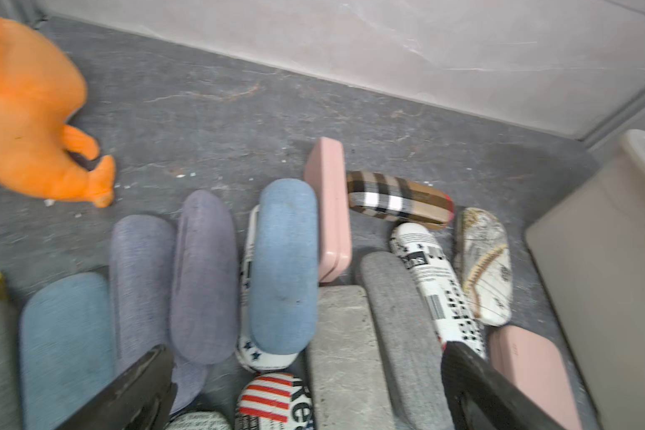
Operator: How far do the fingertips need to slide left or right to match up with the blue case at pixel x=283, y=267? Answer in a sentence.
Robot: Laterally, the blue case at pixel x=283, y=267 lies away from the gripper tips by 0.9 in left.
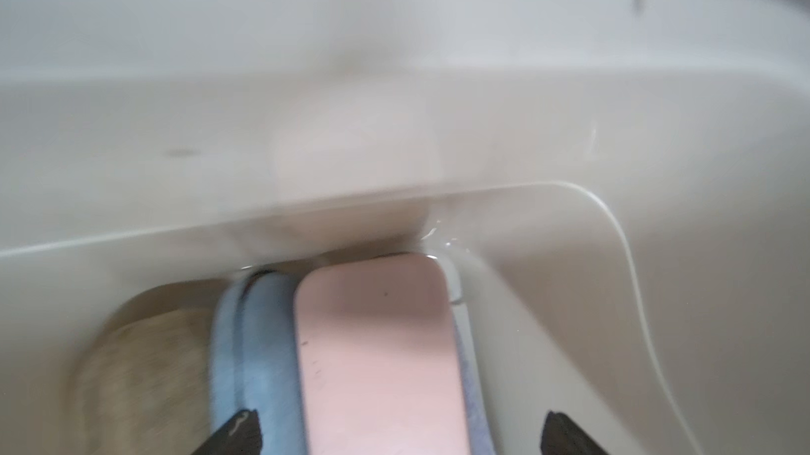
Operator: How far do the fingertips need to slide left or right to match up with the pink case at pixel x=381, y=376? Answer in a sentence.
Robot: Laterally, the pink case at pixel x=381, y=376 lies away from the gripper tips by 0.4 in left.
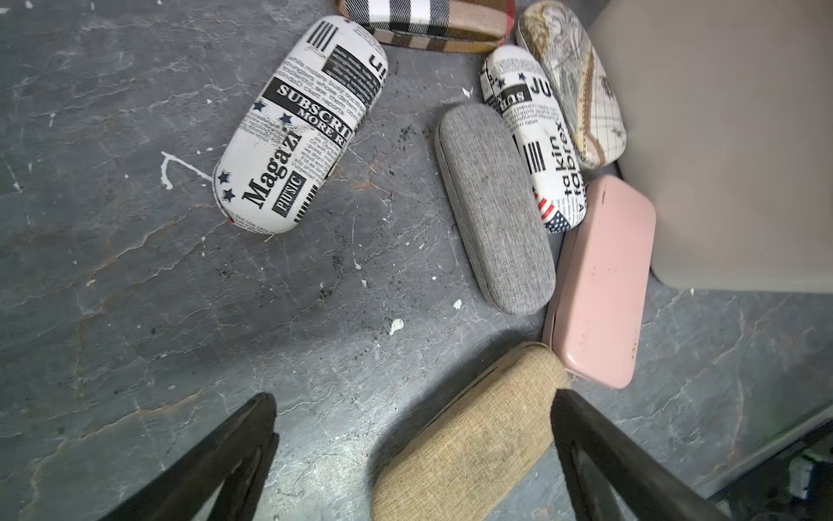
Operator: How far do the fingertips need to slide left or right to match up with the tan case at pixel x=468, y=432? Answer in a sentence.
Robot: Laterally, the tan case lies away from the gripper tips by 1.4 in right.
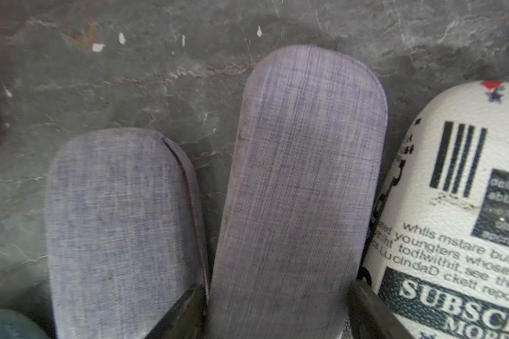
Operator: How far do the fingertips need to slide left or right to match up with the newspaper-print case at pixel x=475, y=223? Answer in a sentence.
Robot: Laterally, the newspaper-print case at pixel x=475, y=223 lies away from the gripper tips by 2.6 in right.
